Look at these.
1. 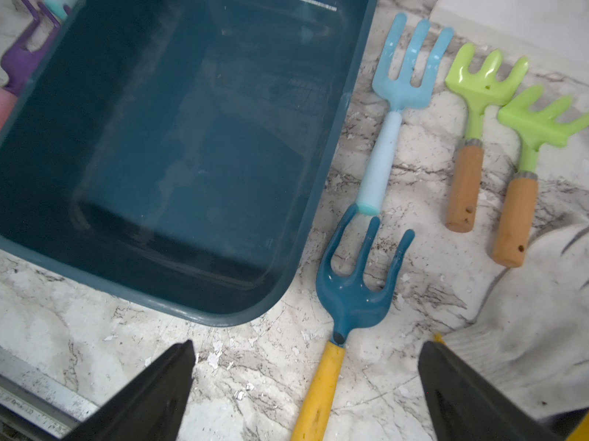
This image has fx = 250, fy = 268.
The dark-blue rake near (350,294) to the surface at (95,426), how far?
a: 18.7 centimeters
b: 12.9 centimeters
a
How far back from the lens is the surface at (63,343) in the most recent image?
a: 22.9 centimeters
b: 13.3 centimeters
a
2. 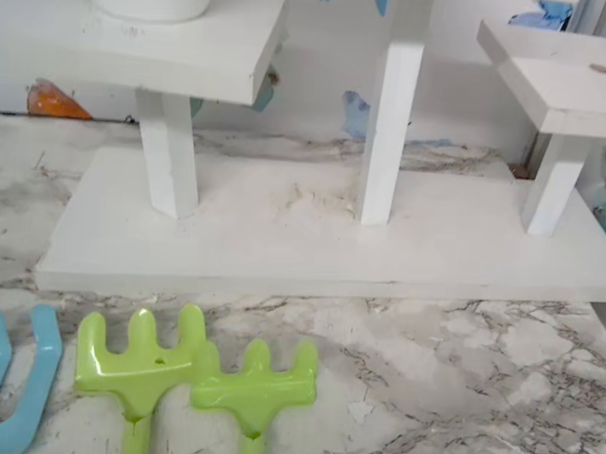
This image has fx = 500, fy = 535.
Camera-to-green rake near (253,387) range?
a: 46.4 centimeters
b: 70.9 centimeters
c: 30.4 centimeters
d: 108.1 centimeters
c
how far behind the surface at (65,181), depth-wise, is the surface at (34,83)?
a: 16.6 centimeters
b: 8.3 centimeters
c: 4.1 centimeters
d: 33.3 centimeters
b
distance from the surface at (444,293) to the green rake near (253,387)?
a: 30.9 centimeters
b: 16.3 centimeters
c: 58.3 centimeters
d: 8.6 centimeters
b
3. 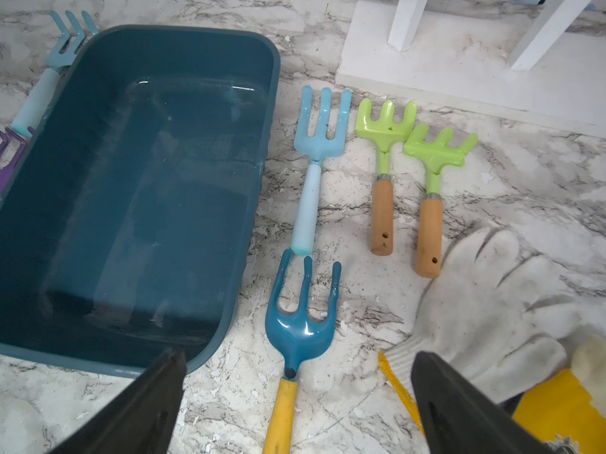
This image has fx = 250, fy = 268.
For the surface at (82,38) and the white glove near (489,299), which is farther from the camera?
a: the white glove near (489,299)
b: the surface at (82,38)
b
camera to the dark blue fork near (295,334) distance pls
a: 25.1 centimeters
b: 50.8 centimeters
a
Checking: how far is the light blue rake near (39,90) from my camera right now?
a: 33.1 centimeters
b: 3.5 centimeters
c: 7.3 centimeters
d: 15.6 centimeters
a
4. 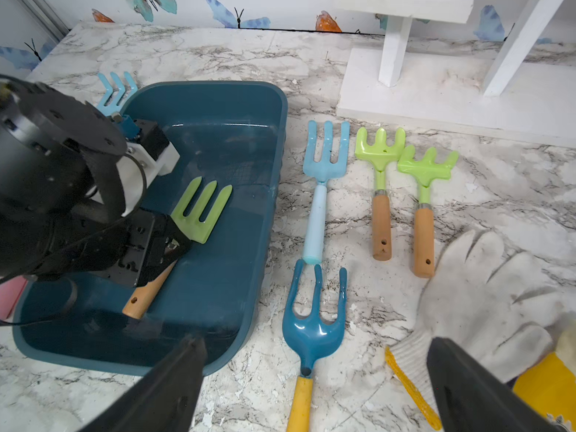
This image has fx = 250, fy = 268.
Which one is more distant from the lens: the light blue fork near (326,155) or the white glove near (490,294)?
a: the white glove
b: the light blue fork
b
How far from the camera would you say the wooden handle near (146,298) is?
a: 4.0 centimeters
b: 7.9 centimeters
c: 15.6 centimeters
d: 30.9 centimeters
d
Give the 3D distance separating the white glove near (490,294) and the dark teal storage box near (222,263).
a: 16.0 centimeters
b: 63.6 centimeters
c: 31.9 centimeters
c
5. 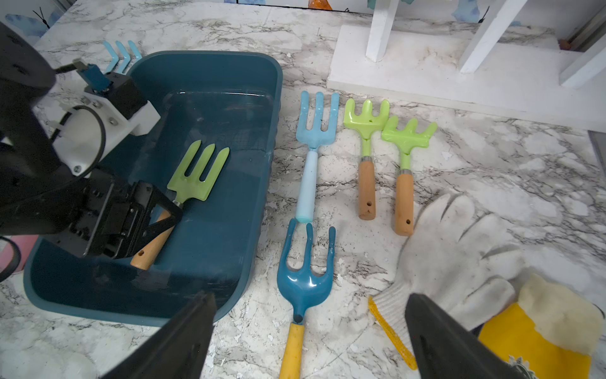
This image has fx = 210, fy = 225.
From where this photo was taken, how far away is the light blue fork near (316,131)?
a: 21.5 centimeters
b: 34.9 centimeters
b
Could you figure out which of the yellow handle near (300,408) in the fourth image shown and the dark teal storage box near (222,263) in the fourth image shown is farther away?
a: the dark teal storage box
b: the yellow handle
a
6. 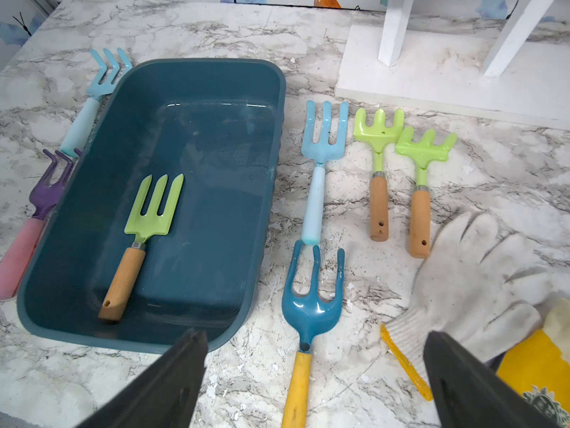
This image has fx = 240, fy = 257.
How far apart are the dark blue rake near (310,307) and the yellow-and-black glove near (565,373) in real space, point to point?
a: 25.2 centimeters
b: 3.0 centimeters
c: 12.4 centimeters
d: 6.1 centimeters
a
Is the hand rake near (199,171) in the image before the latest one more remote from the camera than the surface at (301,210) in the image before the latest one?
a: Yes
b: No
a
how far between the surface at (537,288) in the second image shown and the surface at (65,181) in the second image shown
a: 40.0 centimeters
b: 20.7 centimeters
a
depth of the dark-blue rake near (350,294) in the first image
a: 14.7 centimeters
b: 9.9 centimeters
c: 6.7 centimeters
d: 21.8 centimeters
d
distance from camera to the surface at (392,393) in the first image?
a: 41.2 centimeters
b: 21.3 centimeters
b
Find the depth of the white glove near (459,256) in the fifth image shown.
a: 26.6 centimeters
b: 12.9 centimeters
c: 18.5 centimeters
a
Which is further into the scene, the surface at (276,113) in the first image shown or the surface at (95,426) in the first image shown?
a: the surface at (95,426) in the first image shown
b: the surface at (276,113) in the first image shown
b
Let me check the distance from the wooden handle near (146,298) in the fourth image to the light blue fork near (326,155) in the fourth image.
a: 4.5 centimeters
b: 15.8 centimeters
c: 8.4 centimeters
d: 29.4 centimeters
d
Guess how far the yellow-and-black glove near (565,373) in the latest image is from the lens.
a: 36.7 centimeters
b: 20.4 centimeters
b
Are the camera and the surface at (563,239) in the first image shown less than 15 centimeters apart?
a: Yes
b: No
b
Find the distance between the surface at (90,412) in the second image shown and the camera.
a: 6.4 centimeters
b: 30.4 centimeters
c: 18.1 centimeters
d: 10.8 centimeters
b
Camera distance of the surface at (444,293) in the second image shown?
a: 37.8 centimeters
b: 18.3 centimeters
a
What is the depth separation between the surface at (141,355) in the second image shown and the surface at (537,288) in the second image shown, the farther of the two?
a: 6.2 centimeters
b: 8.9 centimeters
a
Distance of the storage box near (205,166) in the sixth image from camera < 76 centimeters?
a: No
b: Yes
b
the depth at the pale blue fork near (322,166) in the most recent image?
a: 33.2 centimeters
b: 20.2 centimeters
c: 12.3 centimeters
a
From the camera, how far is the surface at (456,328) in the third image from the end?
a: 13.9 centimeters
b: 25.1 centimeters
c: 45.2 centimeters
b
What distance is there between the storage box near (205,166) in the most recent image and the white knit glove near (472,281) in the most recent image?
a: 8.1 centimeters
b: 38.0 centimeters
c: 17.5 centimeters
b
